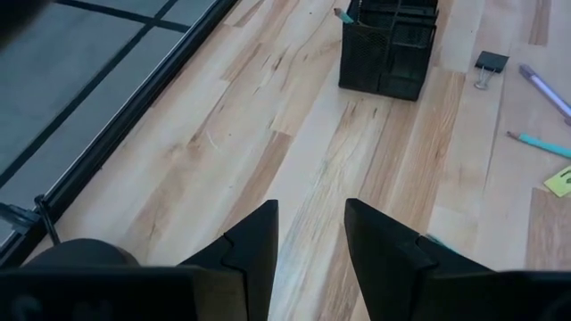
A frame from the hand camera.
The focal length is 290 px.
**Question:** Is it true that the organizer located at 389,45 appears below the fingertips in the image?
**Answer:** No.

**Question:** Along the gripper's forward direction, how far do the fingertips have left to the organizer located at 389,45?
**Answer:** About 25.3 cm.

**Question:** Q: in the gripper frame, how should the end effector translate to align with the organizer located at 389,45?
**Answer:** Right by 10.4 cm and up by 7.0 cm.

